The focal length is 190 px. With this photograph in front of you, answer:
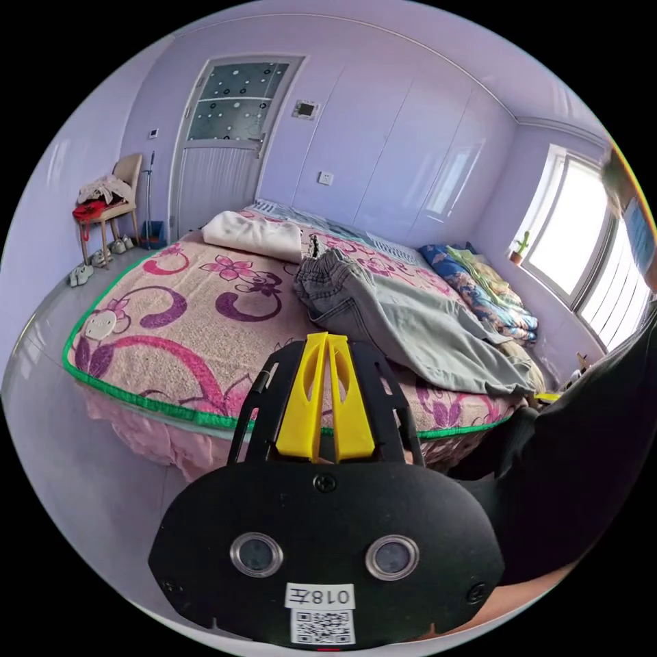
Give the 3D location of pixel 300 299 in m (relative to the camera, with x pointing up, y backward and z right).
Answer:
(0.090, -0.493, -0.078)

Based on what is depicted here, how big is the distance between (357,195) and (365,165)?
0.326m

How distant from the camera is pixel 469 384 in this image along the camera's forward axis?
1.606ft

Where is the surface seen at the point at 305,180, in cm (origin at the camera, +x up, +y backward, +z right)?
(147.3, -149.1, -24.2)

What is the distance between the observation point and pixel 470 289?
1232 mm

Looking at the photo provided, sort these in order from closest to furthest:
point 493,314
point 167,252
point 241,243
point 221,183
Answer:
point 167,252
point 241,243
point 493,314
point 221,183

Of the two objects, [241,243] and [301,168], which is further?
[301,168]

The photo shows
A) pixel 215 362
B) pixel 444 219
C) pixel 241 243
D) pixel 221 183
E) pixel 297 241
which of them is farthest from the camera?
pixel 444 219

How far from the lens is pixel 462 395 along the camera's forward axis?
0.474 meters

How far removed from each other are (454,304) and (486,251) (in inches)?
65.08

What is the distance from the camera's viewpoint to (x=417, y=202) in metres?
1.680

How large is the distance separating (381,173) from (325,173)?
1.828 feet

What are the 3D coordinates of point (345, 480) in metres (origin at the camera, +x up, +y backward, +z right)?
(-0.044, -0.048, 0.005)

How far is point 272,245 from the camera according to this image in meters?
0.627

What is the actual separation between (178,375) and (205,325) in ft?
0.364

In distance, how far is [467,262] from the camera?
1480mm

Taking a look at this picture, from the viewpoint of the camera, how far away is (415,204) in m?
1.694

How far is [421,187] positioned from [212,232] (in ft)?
6.861

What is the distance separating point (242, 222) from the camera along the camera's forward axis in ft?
2.104

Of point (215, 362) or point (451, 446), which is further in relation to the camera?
point (451, 446)

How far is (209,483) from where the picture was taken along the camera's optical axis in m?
0.043

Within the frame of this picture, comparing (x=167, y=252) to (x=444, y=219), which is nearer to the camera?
(x=167, y=252)

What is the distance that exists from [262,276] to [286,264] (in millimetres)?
158
